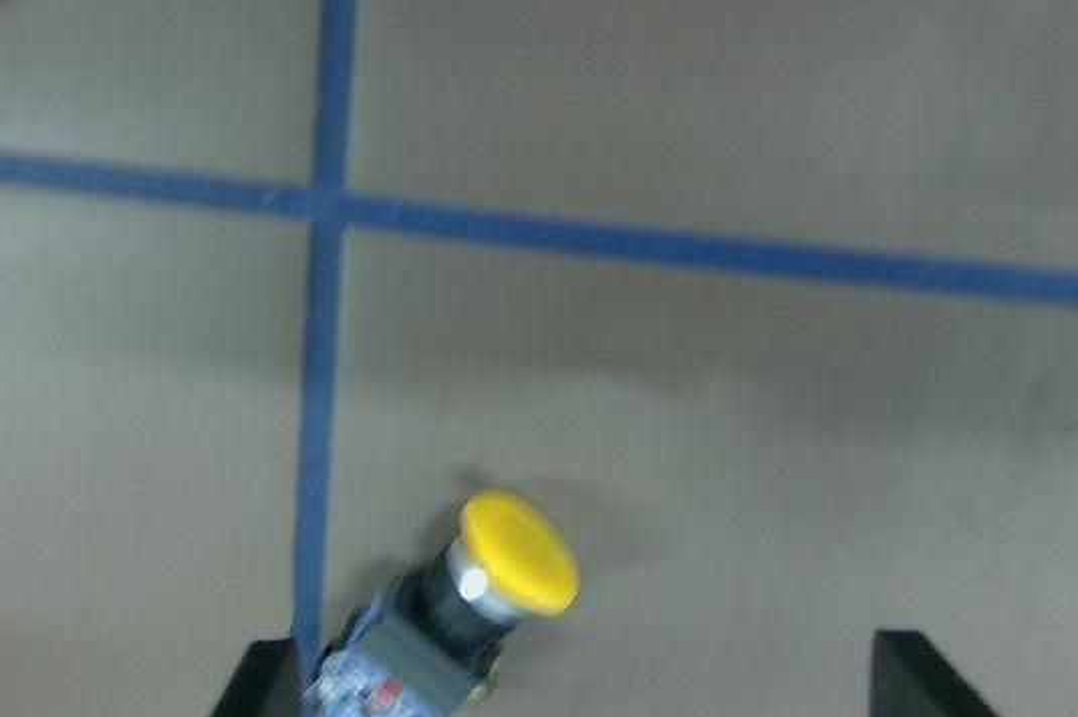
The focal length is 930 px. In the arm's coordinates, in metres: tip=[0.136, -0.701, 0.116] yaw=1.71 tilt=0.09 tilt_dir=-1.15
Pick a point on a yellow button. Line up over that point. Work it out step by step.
Yellow button: at (514, 544)
Going straight down, the gripper lands at: (585, 465)
Error right in the image ≈ -0.019 m
Error up in the image ≈ -0.015 m
Image right, in the arm's axes = (cos(yaw), sin(yaw)) = (cos(1.71), sin(1.71)) = (-0.139, 0.990)
Image up, in the arm's axes = (-sin(yaw), cos(yaw)) = (-0.990, -0.139)
Move = error right × image right + error up × image up = -0.019 × (-0.139, 0.990) + (-0.015) × (-0.990, -0.139) = (0.017, -0.017) m
Target = tip + move = (0.136, -0.701) + (0.017, -0.017) = (0.153, -0.718) m
Distance to move = √(0.017² + (-0.017)²) = 0.024 m
Already lined up (within 0.02 m)? 0.024 ≥ 0.02, so no
